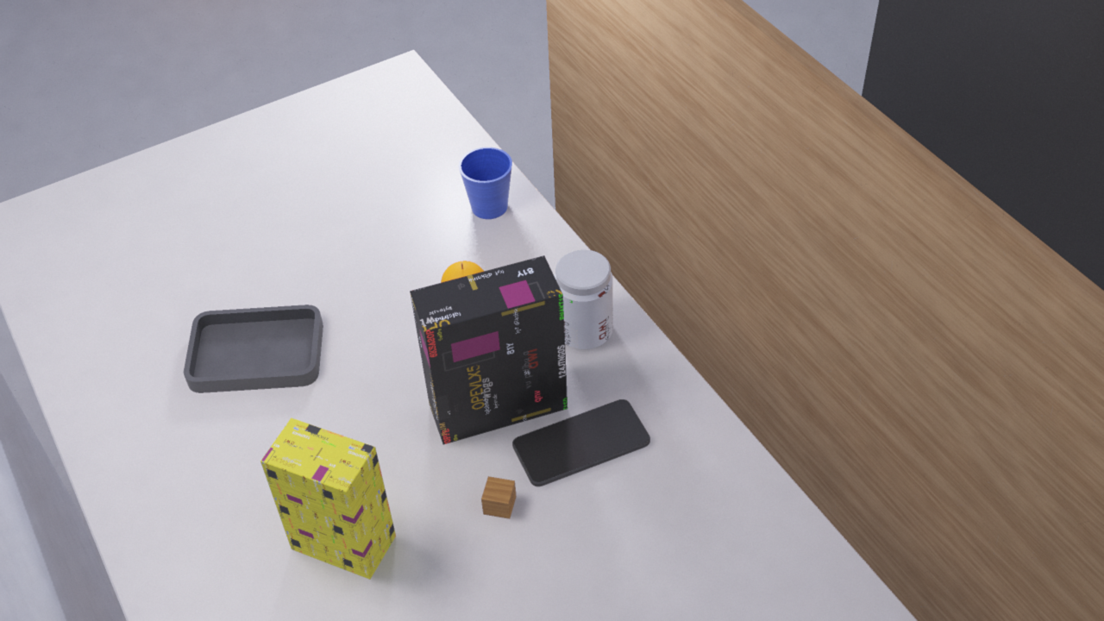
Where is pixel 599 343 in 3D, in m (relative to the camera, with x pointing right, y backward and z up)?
(0.060, -1.574, -0.041)

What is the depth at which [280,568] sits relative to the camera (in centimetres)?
138.5

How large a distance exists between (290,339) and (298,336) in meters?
0.011

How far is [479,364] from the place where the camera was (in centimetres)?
140.6

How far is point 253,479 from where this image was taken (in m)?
1.466

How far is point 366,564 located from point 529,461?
0.740 feet

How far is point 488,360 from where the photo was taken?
1407 mm

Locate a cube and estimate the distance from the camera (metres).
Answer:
(498, 497), 1.401 metres

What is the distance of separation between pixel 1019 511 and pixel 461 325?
2.344 ft

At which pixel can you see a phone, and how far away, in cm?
[580, 442], 147.5 cm

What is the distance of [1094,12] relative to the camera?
2.166 meters

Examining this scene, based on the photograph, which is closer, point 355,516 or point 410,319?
point 355,516

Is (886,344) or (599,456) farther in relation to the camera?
(886,344)

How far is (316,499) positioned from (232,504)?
0.203m

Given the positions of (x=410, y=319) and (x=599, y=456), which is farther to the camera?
(x=410, y=319)

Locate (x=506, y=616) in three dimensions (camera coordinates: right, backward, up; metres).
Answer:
(-0.048, -1.337, -0.323)

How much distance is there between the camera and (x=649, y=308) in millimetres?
2253

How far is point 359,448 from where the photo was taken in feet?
4.205

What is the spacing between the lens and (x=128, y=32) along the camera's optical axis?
3317 mm
